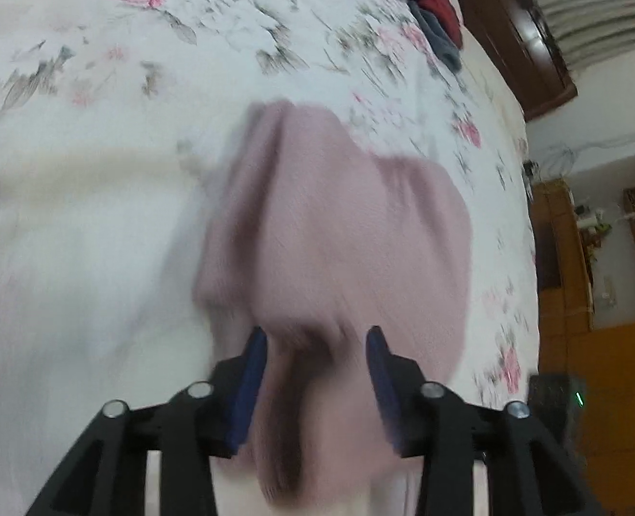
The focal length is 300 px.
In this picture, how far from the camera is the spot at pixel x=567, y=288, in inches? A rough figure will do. Around 54 in.
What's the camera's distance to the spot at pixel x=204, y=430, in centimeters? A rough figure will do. Around 6 cm.
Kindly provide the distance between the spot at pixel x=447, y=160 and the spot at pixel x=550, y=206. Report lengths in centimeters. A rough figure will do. Around 189 cm.
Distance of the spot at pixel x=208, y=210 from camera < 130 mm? No.
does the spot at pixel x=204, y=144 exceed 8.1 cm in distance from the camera Yes.
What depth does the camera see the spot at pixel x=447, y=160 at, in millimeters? Around 483 mm.
